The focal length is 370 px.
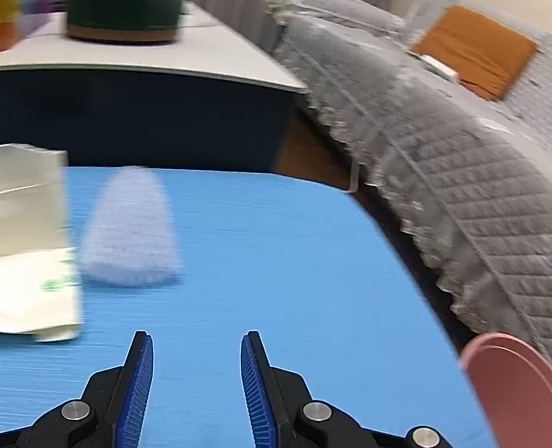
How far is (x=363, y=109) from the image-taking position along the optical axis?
103.9 cm

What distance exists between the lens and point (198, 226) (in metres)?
0.284

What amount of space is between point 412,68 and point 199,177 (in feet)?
2.832

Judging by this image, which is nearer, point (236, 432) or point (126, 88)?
point (236, 432)

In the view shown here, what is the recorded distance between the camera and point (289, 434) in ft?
0.237

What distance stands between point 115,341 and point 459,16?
1.771 m

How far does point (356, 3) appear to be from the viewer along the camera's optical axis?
1.561m

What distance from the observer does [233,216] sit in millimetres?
307

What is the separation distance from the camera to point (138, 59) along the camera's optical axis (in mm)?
286

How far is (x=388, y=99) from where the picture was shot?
940 millimetres

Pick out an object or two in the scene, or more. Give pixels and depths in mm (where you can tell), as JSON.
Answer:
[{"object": "blue table", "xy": [259, 249], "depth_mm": 285}, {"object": "pink bin", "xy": [527, 428]}, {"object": "white foam net sleeve", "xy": [131, 229]}, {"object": "crumpled cream paper wrapper", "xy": [9, 243], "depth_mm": 194}]

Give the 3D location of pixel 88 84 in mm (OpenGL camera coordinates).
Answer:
(-151, 122, -264)

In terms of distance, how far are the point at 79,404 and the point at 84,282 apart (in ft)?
0.524

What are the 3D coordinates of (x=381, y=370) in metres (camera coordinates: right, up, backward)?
(0.075, -0.097, -0.229)

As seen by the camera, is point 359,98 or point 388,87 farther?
point 359,98

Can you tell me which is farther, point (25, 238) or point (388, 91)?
point (388, 91)

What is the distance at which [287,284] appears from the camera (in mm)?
265

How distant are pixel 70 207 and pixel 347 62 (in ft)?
3.519
